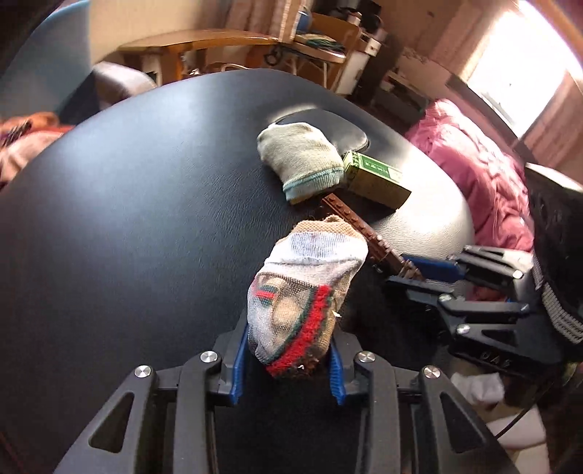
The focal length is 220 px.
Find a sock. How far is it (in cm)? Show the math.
Pixel: (294, 296)
Edges: (255, 275), (338, 309)
Span in the image = sqrt((338 - 255)^2 + (309 - 275)^2) = 90 px
Real span: about 4.2 cm
Distance = focal length * real span / span in the image = 220 * 4.2 / 90 = 10.3 cm
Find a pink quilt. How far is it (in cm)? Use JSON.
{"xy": [440, 142], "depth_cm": 47.8}
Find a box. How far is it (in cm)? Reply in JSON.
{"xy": [369, 178], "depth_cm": 19.6}
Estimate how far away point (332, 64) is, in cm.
120.7
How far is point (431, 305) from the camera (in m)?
0.125
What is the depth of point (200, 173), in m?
0.181
